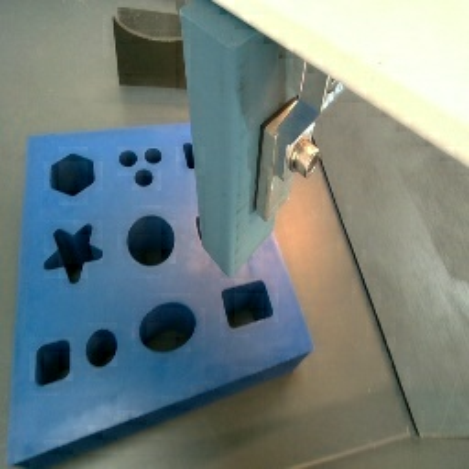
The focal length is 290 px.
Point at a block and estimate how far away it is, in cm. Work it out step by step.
Position in the image: (125, 317)
Edges: (18, 300), (288, 277)
Size in the image = √((288 - 18)² + (300 - 277)²) = 271 px
True size ≈ 22.9 cm
Depth = focal length · true size / size in the image = 290 · 22.9 / 271 = 24.5 cm
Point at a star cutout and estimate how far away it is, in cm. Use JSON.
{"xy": [76, 250], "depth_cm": 26.5}
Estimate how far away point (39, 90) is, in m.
0.39
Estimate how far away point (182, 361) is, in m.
0.22
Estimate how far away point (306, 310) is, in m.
0.32
